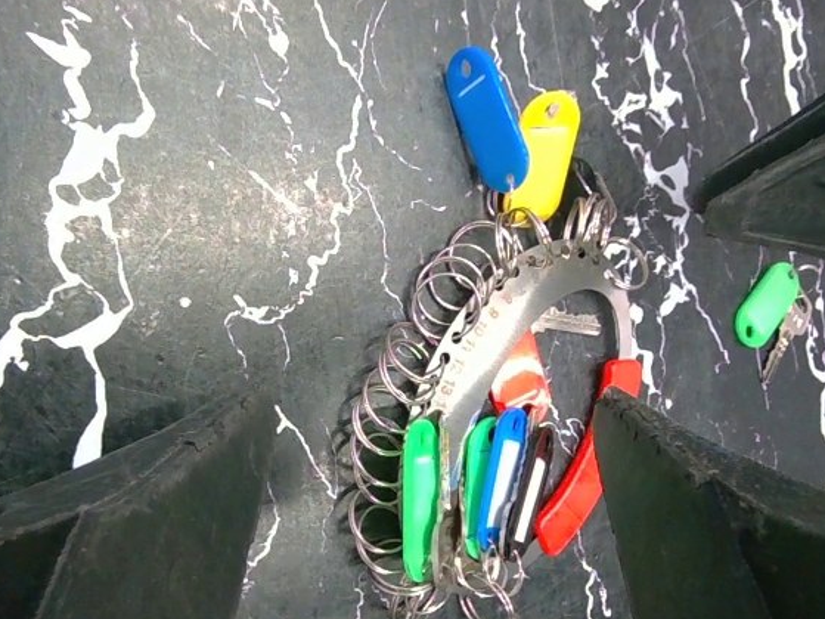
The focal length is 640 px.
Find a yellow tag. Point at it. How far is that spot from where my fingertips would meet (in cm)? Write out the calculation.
Where the fingertips would meet: at (431, 398), depth ≈ 14.9 cm
Yellow tag: at (545, 154), depth ≈ 21.5 cm
Ahead = object depth - fingertip depth = 21.5 - 14.9 = 6.6 cm
Right of the fingertips ≈ 3.7 cm
Down from the fingertips ≈ -7.4 cm
Total distance = sqrt(ahead^2 + right^2 + down^2) = sqrt(6.6^2 + 3.7^2 + (-7.4)^2) = 10.6 cm
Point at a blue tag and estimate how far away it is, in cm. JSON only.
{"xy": [487, 117], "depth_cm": 20.6}
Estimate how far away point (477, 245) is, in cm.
22.4
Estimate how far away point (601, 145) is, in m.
0.25
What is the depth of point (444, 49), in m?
0.22
